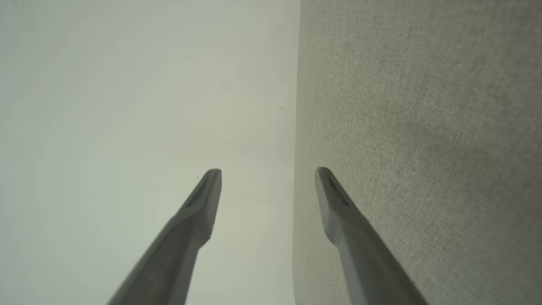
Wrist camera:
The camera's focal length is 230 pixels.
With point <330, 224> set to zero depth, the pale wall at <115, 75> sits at 45 centimeters.
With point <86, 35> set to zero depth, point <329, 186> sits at -40 centimeters.
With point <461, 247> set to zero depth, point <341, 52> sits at 10 centimeters.
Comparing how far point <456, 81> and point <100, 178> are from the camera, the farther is point <100, 178>.
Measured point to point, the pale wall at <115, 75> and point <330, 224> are 61 centimeters apart.
